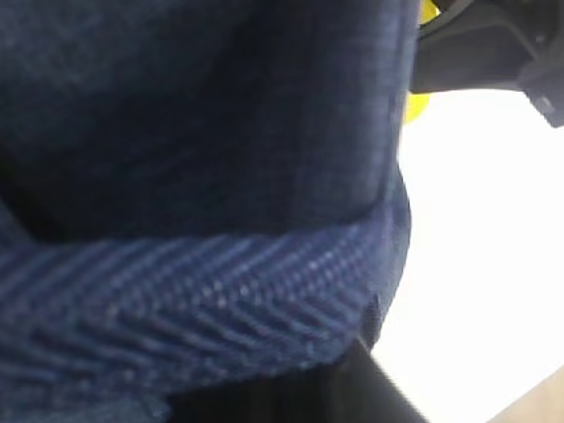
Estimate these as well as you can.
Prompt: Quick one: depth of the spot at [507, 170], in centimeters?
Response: 36.4 centimeters.

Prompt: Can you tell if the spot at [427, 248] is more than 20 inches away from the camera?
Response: No.

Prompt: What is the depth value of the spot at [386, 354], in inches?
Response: 13.3 inches.

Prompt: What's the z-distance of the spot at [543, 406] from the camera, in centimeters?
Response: 131.9 centimeters.

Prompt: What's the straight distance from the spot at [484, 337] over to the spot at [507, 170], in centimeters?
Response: 9.2 centimeters.

